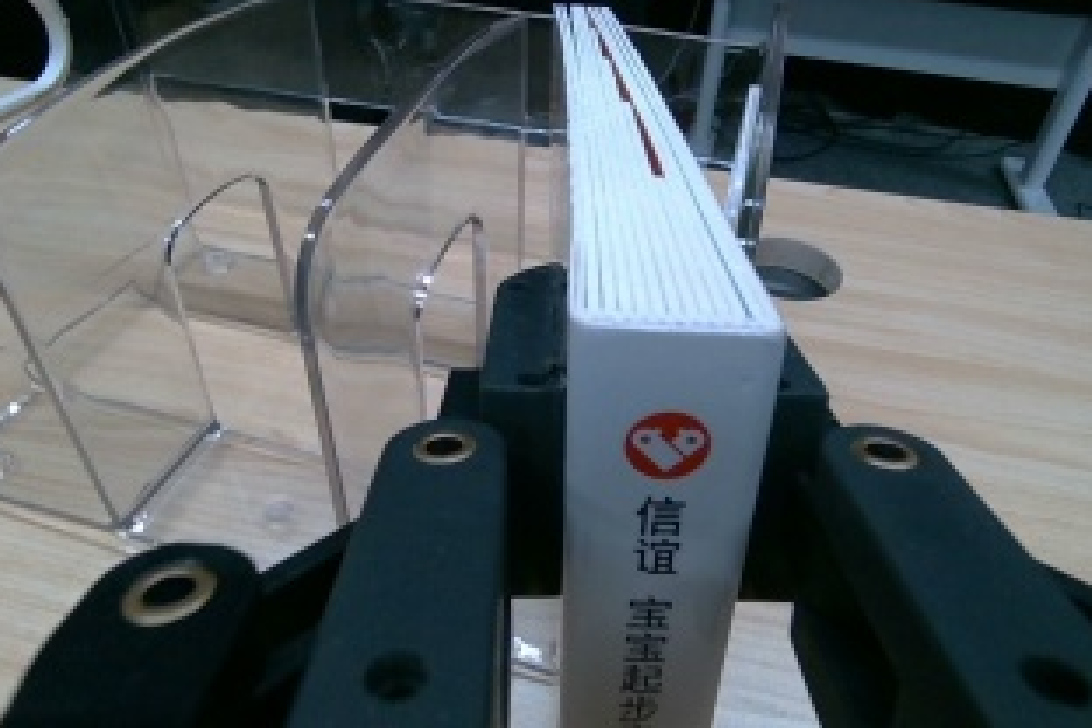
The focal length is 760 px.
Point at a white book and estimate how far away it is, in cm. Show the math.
Position in the image: (677, 351)
Edge pixels: (570, 367), (780, 366)
Apparent span = sqrt((780 - 570)**2 + (367 - 366)**2) = 210 px
True span ~ 1.9 cm
Distance = focal length * true span / apparent span = 760 * 1.9 / 210 = 6.9 cm
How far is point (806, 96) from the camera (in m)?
1.841
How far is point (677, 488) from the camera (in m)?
0.073
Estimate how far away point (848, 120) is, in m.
1.795
